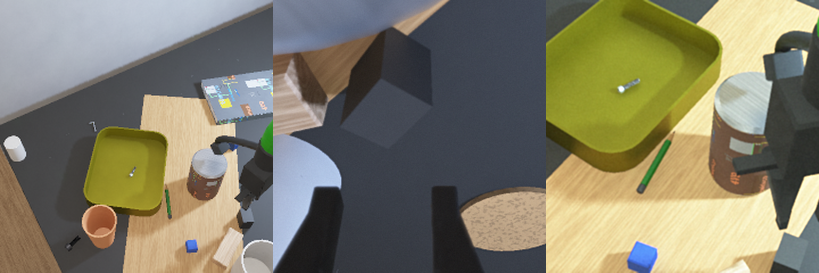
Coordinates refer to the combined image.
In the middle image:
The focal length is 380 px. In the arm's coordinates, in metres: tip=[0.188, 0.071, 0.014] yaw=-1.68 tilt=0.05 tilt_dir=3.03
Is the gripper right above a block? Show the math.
Block: at (388, 88)
Where the gripper would land: (393, 103)
Gap right in the image ~ -0.002 m
Gap up in the image ~ 0.008 m
Image right, in the arm's axes = (cos(yaw), sin(yaw)) = (cos(-1.68), sin(-1.68)) = (-0.109, -0.994)
Image up, in the arm's axes = (-sin(yaw), cos(yaw)) = (0.994, -0.109)
Move = gap right * image right + gap up * image up = -0.002 * (-0.109, -0.994) + 0.008 * (0.994, -0.109) = (0.008, 0.001) m
New position = tip + move = (0.188, 0.071) + (0.008, 0.001) = (0.196, 0.072) m
Length of the move = sqrt(0.008**2 + 0.001**2) = 0.008 m
Lined up (within 0.02 m)? 0.008 < 0.02, so yes
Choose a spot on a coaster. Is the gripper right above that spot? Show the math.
Coaster: at (517, 218)
Where the gripper would land: (393, 103)
Gap right in the image ~ 0.079 m
Gap up in the image ~ -0.142 m
Image right, in the arm's axes = (cos(yaw), sin(yaw)) = (cos(-1.68), sin(-1.68)) = (-0.109, -0.994)
Image up, in the arm's axes = (-sin(yaw), cos(yaw)) = (0.994, -0.109)
Move = gap right * image right + gap up * image up = 0.079 * (-0.109, -0.994) + (-0.142) * (0.994, -0.109) = (-0.150, -0.063) m
New position = tip + move = (0.188, 0.071) + (-0.150, -0.063) = (0.038, 0.008) m
Length of the move = sqrt((-0.150)**2 + (-0.063)**2) = 0.163 m
Lined up (within 0.02 m)? 0.163 >= 0.02, so no
